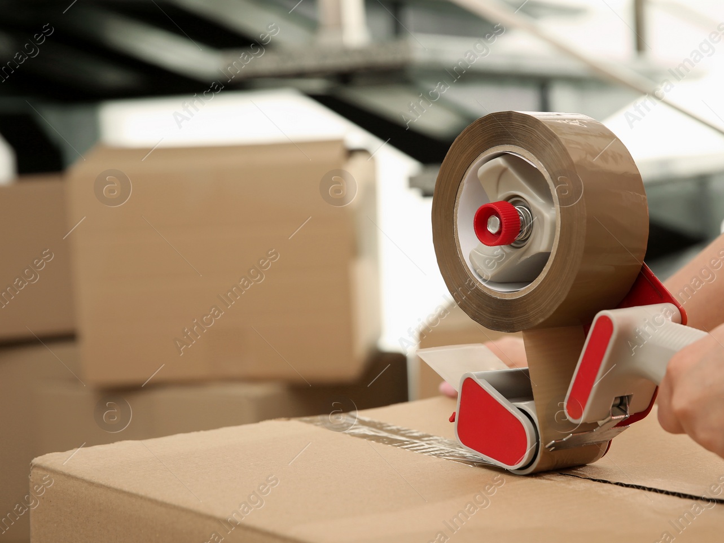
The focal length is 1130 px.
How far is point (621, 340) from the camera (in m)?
0.543
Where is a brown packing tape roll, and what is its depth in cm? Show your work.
Pixel: (579, 219)
Endpoints: (541, 113), (552, 326)
Span in the image = sqrt((552 - 541)^2 + (326 - 113)^2) = 213 px
Actual span: about 10.5 cm
Depth = focal length * actual span / span in the image = 1130 * 10.5 / 213 = 55.7 cm
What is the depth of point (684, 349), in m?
0.526
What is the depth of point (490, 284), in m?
0.588
